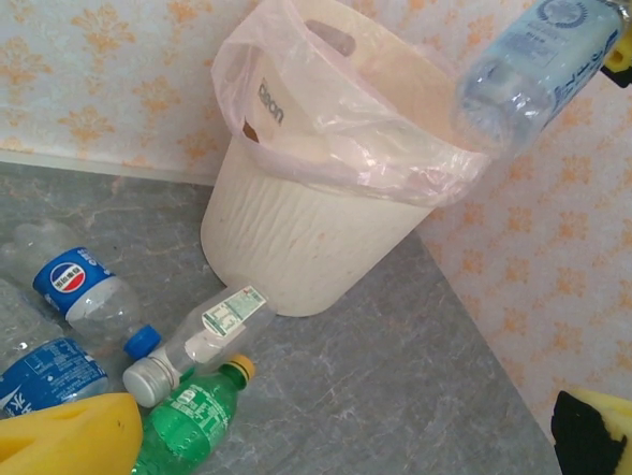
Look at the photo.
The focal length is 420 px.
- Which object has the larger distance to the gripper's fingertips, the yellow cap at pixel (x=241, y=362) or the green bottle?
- the yellow cap
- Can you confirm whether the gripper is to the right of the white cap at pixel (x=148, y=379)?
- yes
